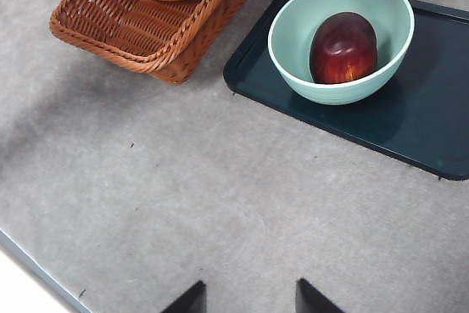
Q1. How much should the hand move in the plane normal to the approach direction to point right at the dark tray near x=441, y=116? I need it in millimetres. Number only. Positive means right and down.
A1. [+163, -20]

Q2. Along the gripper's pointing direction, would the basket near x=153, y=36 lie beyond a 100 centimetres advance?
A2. no

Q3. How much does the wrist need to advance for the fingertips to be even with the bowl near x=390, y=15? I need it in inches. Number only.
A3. 10.6

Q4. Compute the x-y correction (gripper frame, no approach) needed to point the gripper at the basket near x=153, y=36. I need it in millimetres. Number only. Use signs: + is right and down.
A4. [-115, -89]

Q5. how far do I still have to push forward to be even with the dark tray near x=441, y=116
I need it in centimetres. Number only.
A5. 22.7

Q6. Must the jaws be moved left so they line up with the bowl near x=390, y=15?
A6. no

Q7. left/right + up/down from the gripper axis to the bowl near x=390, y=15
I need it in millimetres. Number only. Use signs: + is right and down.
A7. [+124, -102]

